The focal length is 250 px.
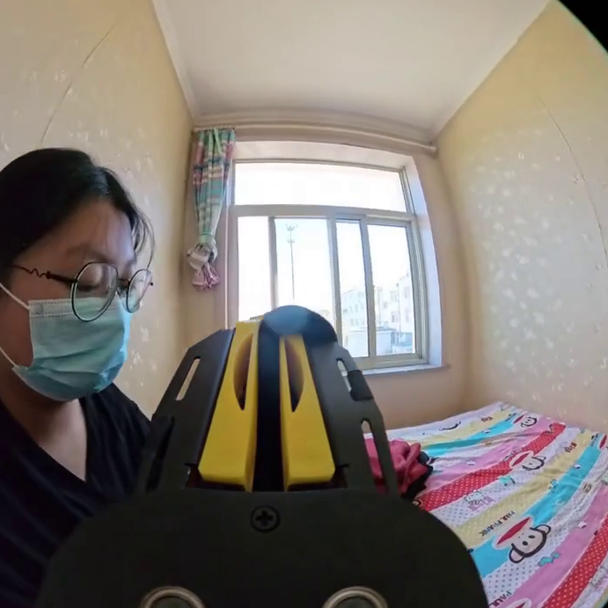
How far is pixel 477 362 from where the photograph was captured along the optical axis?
194.1 cm

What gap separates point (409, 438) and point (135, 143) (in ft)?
7.651

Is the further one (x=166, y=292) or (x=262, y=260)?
(x=262, y=260)

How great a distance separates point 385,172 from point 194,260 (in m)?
2.205

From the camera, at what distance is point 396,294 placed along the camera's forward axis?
91.04 inches

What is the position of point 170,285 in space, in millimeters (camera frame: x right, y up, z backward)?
(-931, 147, -1560)

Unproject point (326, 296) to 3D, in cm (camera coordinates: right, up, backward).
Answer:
(20.3, 7.1, -217.5)

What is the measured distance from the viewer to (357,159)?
238.4cm

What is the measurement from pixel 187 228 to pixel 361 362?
186.2 centimetres

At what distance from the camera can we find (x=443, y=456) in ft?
3.456

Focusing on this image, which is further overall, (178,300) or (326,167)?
(326,167)

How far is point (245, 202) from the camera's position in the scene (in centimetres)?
221.4

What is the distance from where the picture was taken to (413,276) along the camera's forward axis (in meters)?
2.364

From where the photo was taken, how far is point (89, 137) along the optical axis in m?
0.628

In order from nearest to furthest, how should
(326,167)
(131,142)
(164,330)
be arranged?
1. (131,142)
2. (164,330)
3. (326,167)

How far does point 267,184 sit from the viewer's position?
7.470 feet

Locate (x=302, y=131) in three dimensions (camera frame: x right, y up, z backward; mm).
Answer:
(38, 1670, -2096)

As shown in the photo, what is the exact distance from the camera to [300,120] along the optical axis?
210.9cm

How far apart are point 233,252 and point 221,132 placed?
114.7 cm

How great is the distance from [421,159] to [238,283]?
2289 mm

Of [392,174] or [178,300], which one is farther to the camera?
[392,174]

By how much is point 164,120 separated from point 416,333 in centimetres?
277.3

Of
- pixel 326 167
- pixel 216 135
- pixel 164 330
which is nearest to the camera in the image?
pixel 164 330
